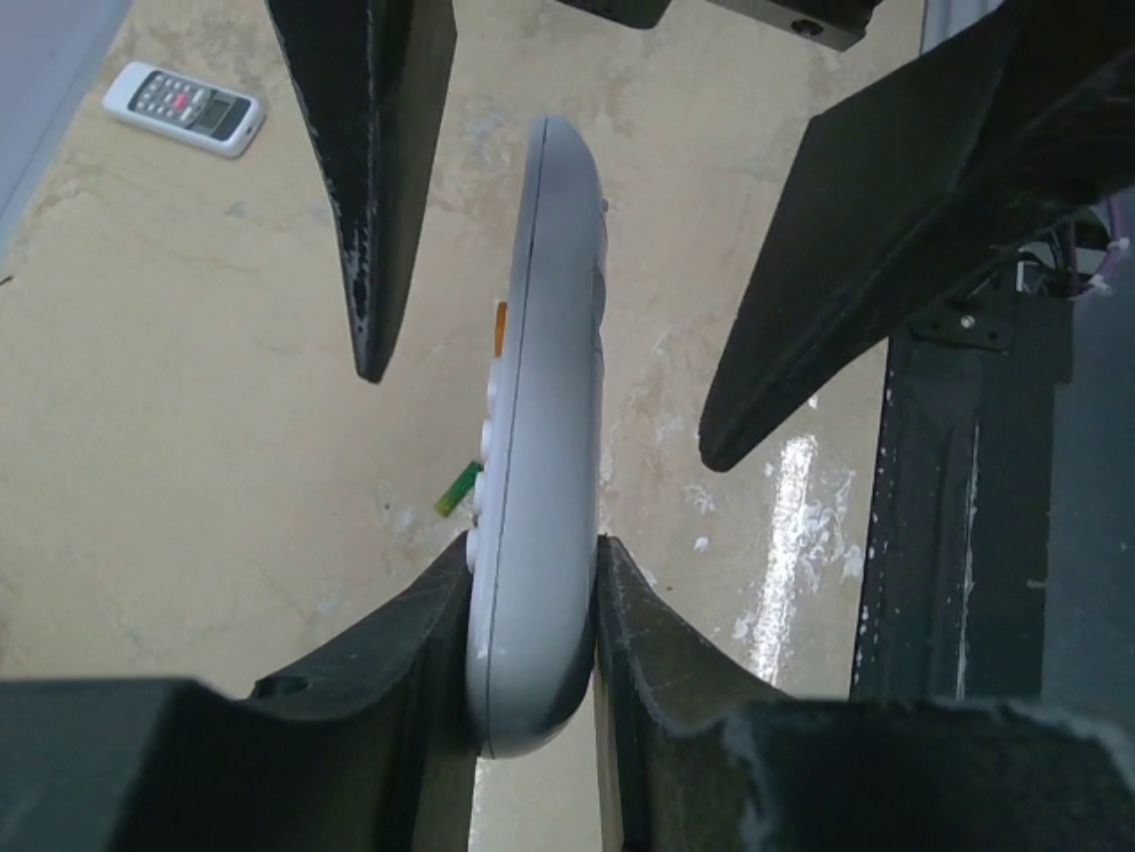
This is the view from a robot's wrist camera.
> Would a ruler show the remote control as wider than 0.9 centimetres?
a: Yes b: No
a: Yes
